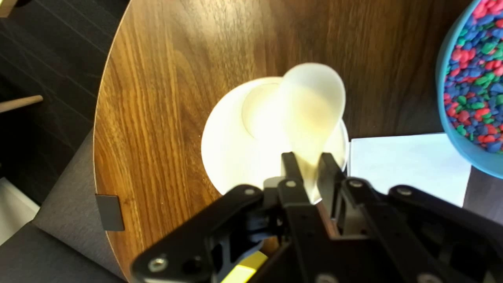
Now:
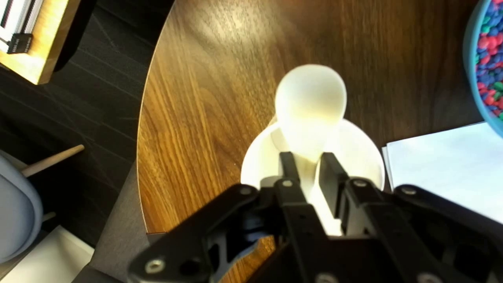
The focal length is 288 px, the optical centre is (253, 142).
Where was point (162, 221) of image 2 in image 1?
[114, 183]
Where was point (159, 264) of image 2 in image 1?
on the gripper
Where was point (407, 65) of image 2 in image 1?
[383, 66]
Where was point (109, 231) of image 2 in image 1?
[59, 190]
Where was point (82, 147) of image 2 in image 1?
[41, 98]
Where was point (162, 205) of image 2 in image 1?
[116, 167]
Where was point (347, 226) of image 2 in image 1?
moved
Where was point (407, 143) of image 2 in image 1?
[371, 142]
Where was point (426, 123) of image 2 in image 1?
[390, 125]
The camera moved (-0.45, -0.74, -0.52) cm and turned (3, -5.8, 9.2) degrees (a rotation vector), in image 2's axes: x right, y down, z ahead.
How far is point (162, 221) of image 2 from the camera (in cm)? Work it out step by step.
Same point in image 1: (114, 183)
Lens distortion: small
Without the rotation = (114, 183) rotated by (-3, 5.8, -9.2) degrees = (156, 215)
Shift in x = 156 − 162 = -6 px, too small to triangulate
Depth ≈ 34.3 cm
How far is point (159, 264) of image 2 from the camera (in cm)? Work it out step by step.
Same point in image 1: it moves with the camera, so can't triangulate
Depth ≈ 8.2 cm
